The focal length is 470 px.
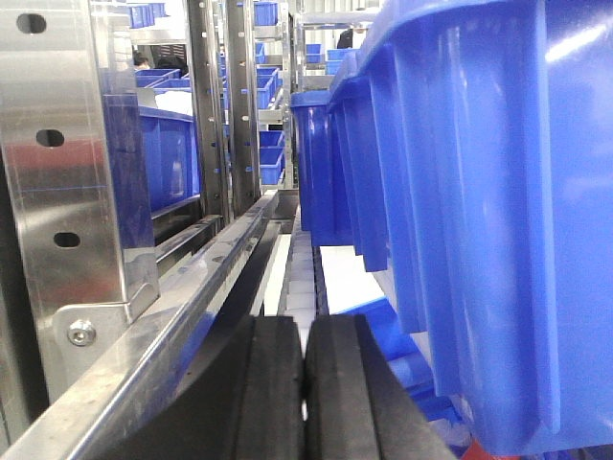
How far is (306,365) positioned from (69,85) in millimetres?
182

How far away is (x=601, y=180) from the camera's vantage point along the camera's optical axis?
15.7 centimetres

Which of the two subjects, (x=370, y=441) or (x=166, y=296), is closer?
(x=370, y=441)

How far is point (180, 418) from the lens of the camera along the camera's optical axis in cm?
7.4

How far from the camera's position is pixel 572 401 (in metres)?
0.174

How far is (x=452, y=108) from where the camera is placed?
15.6cm

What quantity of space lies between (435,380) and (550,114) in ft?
0.388

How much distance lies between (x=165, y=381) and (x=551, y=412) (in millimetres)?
169

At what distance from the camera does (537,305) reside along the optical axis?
0.161 metres

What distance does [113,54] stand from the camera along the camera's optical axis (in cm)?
22.9

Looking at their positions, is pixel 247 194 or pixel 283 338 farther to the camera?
pixel 247 194

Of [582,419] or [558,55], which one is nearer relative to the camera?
[558,55]

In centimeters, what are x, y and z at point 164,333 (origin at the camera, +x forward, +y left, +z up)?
(24.1, 6.6, -6.3)

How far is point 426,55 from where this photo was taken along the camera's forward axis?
166mm

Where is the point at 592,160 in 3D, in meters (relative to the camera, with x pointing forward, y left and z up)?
(0.155, -0.097, 0.016)

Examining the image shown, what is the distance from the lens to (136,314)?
10.22 inches

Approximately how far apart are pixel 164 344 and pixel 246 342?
0.160 meters

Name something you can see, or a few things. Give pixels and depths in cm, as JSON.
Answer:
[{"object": "blue bin", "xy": [498, 220], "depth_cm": 16.2}]
